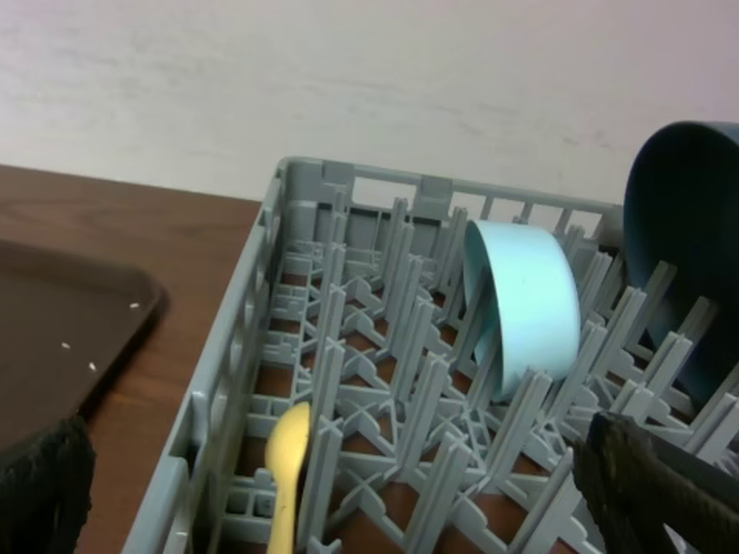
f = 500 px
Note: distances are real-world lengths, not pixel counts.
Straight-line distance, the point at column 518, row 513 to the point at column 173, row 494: 0.207 meters.
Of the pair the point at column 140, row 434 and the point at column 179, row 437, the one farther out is the point at column 140, row 434.
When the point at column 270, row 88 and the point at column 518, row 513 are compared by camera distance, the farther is the point at column 270, row 88.
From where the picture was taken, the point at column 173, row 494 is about 0.157 meters away.
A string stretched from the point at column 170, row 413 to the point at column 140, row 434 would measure 0.023 meters.
